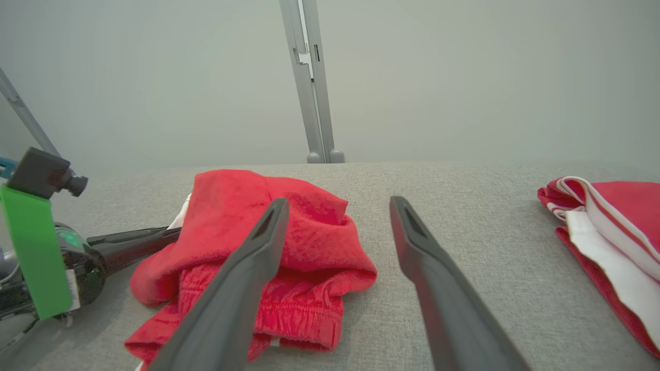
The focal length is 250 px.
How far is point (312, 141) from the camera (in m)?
0.712
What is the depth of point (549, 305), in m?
0.165
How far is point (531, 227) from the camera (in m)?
0.225
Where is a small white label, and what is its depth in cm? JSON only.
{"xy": [69, 271], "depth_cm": 17.0}
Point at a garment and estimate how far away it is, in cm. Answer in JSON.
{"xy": [326, 266], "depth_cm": 15.2}
